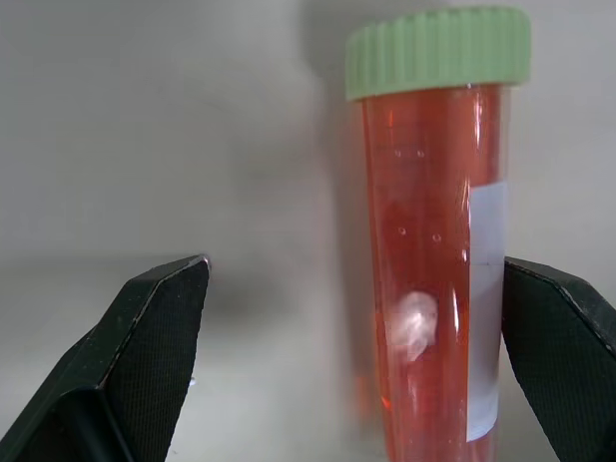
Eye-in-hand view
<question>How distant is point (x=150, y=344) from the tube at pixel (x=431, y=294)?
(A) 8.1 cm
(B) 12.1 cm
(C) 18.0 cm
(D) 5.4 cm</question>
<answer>(D)</answer>
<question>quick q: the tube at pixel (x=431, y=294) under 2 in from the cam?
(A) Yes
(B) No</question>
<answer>(B)</answer>
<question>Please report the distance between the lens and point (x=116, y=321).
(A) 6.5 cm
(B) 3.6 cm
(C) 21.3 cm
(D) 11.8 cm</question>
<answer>(A)</answer>
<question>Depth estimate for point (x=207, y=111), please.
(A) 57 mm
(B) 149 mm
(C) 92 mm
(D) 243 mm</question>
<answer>(C)</answer>
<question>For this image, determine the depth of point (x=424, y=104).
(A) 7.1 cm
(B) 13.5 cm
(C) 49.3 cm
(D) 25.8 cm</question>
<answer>(A)</answer>
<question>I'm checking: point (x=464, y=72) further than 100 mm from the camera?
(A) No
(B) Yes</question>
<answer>(A)</answer>
